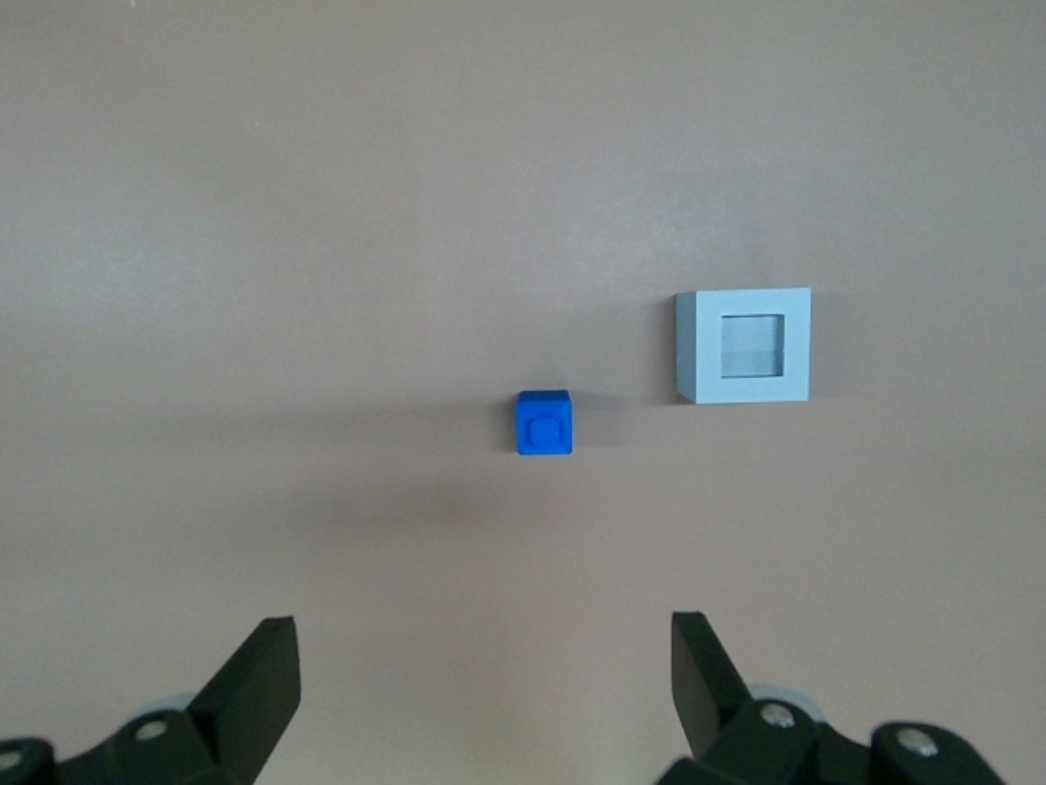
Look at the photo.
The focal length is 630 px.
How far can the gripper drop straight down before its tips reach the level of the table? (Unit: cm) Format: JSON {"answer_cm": 43.8}
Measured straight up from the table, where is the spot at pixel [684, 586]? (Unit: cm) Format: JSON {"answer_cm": 0.0}
